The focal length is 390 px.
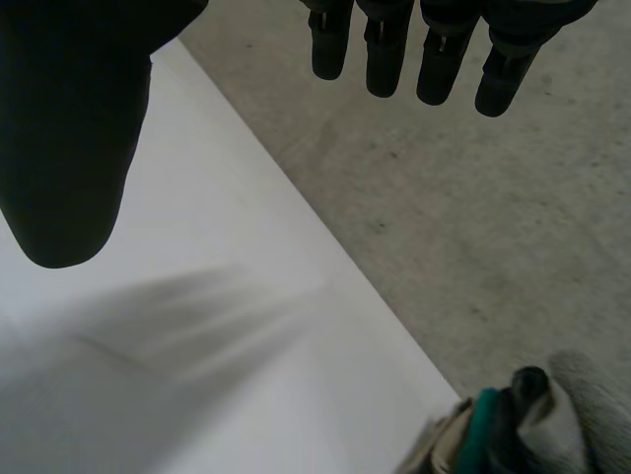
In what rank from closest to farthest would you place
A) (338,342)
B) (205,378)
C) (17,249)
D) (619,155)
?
(17,249)
(205,378)
(338,342)
(619,155)

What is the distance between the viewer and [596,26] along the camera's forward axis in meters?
0.54

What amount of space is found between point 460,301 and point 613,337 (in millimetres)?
208

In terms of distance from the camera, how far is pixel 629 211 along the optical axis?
53.5 cm

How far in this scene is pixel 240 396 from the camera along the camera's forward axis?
9.65 inches

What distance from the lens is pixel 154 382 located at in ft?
0.67

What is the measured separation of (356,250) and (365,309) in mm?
151

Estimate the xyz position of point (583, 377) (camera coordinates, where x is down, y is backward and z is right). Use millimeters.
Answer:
(107, -287, 202)

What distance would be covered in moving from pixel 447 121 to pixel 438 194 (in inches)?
4.52

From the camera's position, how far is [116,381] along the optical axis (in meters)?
0.19

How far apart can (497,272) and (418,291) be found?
12.4cm

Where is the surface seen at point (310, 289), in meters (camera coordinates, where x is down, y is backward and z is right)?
(0.063, -0.439, -0.002)

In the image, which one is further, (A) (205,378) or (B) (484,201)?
(B) (484,201)

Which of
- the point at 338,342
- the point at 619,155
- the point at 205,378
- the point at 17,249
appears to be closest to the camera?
the point at 17,249

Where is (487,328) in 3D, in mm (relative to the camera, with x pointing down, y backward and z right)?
(148, -606, 275)

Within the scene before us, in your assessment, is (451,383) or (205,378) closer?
(205,378)

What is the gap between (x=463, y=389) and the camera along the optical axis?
2.039 ft

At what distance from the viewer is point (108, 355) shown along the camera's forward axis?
19.5 cm

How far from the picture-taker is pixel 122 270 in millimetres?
240

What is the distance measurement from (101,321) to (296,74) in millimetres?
607

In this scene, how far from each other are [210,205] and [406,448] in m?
0.30

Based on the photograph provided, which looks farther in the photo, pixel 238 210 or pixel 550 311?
pixel 550 311

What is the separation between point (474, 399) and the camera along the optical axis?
0.39 metres
